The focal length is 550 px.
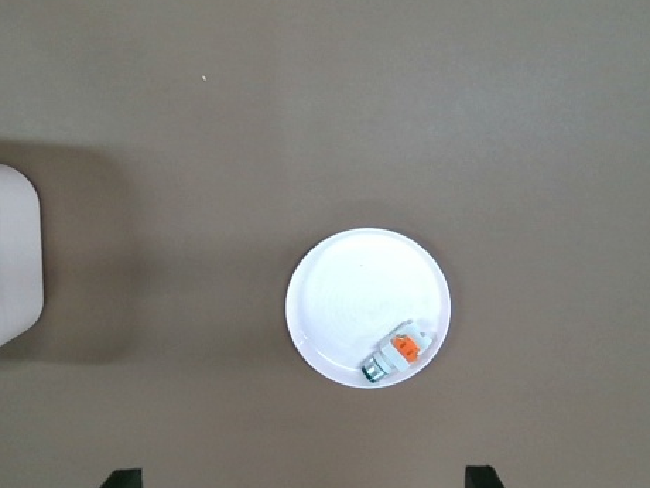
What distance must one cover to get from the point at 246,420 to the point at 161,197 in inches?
11.14

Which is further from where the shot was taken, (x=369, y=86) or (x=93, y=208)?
(x=93, y=208)

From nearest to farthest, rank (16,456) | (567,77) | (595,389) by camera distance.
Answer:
(567,77) < (595,389) < (16,456)

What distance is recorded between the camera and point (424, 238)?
0.61 m

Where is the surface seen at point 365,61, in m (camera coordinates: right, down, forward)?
(0.043, -0.194, 0.594)

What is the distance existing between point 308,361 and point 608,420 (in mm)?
361

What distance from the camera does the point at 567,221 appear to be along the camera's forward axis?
1.962 ft

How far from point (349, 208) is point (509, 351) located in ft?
0.81

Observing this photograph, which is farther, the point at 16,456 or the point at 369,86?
the point at 16,456

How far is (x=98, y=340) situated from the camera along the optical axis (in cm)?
65.6

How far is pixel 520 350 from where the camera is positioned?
0.62 metres

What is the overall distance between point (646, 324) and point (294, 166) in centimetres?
43.7

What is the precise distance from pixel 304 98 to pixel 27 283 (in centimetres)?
36.0

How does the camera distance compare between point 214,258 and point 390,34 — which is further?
point 214,258

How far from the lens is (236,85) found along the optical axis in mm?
608

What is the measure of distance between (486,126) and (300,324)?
0.30 meters

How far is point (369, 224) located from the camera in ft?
2.02

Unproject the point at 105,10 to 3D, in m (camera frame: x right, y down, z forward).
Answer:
(-0.236, -0.250, 0.608)

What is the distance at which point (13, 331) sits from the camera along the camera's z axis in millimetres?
571

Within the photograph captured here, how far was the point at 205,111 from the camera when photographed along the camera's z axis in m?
0.61

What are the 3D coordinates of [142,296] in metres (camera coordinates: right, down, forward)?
(-0.215, 0.062, 0.646)

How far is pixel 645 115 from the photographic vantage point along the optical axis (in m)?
0.58

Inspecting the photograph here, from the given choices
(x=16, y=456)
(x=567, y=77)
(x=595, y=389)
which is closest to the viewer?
(x=567, y=77)
